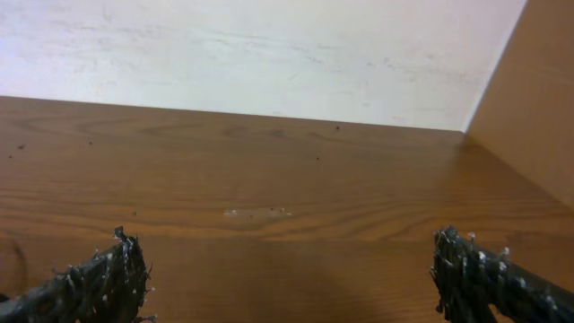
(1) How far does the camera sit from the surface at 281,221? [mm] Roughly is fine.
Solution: 352 mm.
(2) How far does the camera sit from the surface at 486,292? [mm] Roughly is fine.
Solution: 74 mm.
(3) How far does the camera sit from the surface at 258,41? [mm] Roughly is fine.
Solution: 539 mm.
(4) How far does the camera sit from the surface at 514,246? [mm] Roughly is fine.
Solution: 366 mm.
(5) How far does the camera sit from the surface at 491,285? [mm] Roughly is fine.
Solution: 72 mm.
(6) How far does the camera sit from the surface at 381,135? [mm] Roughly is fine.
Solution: 609 mm.
